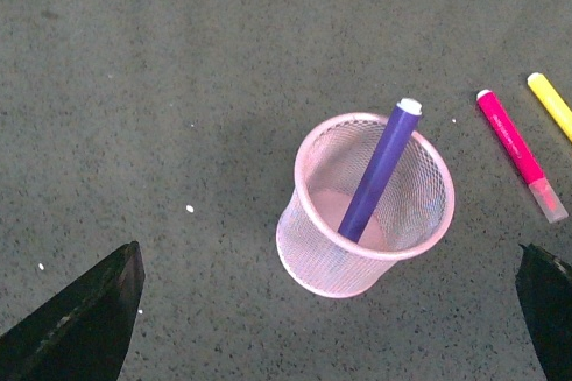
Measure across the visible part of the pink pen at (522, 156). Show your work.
Physical span ≈ 13.1 cm
Endpoints: (483, 91), (559, 219)
Apparent span = √((559 − 483)² + (219 − 91)²) = 149 px
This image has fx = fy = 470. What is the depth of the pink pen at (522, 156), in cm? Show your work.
Distance = focal length × physical span ÷ apparent span = 470 × 13.1 ÷ 149 = 41.3 cm
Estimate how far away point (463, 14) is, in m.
0.516
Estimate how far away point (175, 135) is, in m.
0.363
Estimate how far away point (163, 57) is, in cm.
40.6
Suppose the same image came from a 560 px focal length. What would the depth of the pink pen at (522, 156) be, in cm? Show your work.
Distance = focal length × physical span ÷ apparent span = 560 × 13.1 ÷ 149 = 49.2 cm
